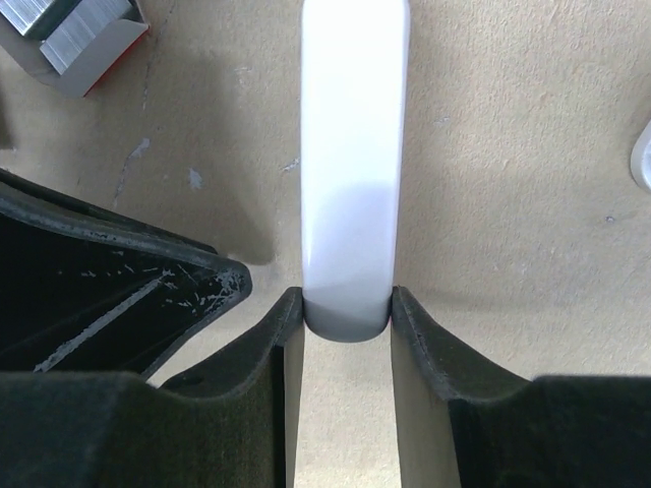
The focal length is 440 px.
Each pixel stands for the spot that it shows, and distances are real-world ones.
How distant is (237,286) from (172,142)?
0.191 feet

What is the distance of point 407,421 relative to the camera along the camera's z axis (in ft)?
0.36

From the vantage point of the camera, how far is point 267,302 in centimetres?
18.1

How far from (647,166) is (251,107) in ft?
0.44

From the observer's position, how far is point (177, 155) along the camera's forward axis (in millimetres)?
164

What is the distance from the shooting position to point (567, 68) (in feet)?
0.46

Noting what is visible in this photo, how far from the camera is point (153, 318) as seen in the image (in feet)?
0.43

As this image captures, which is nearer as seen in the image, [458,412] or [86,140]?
[458,412]

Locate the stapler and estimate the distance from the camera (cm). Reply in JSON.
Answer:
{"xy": [351, 153], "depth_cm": 11.9}

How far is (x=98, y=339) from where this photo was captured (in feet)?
0.39

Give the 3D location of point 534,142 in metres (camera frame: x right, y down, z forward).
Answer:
(0.072, -0.035, 0.149)

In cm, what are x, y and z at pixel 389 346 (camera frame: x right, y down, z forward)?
(2.6, 4.2, 18.1)

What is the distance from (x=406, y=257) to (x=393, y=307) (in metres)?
0.04

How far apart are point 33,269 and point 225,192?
2.87 inches

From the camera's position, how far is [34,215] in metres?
0.10

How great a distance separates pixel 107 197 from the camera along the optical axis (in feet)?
0.57

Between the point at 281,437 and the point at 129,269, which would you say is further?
the point at 129,269

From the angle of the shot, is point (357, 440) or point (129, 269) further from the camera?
point (357, 440)
